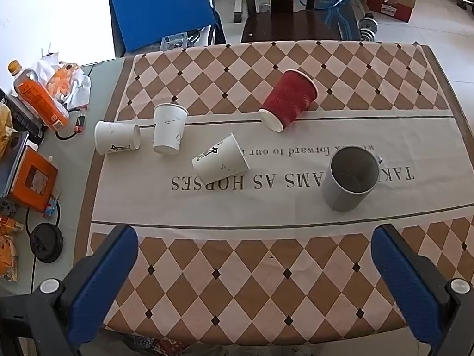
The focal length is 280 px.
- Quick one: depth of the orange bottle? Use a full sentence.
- Along the camera's viewing axis, the orange bottle is 520 millimeters out.
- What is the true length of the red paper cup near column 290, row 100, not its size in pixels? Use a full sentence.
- In real life, the red paper cup near column 290, row 100 is about 126 millimeters long.
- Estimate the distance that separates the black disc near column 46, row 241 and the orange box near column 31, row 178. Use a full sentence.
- The straight-line distance between the black disc and the orange box is 141 millimeters.
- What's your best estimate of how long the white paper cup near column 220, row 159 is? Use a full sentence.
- Based on the photo, the length of the white paper cup near column 220, row 159 is estimated at 91 millimeters.
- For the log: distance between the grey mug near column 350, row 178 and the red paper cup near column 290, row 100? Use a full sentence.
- The actual distance between the grey mug and the red paper cup near column 290, row 100 is close to 188 millimeters.
